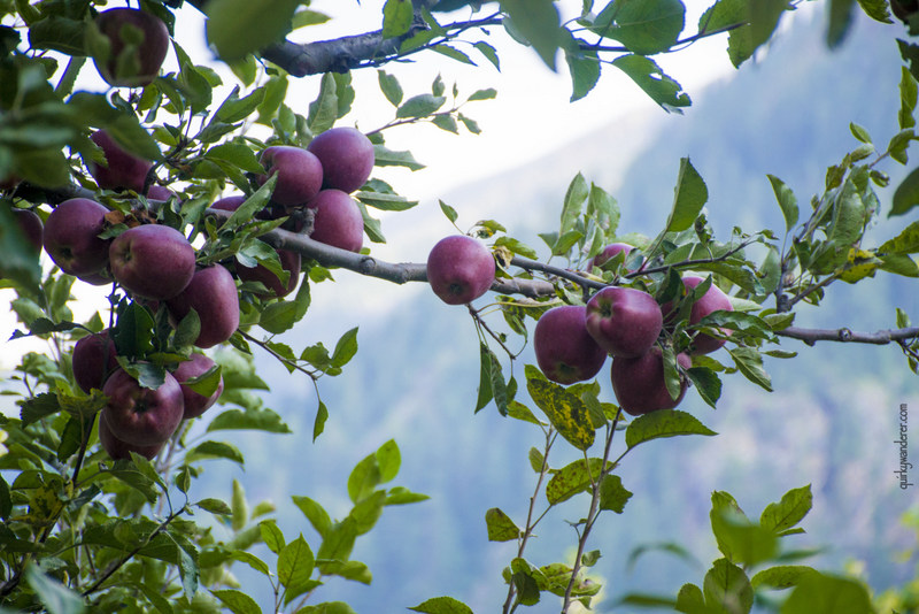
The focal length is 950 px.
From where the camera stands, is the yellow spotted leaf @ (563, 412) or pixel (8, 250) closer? Pixel (8, 250) is closer to the camera.
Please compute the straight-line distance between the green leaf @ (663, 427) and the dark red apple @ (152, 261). Straight line: 18.3 inches.
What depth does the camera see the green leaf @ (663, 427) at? It's about 33.5 inches away.
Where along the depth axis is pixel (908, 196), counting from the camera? 19.9 inches from the camera.
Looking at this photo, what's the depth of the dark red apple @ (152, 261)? I'd estimate 30.3 inches.
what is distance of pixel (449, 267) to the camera It's about 34.9 inches away.
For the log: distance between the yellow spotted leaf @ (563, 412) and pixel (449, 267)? About 6.7 inches, straight-line.
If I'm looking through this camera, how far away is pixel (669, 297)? The depth is 33.5 inches.
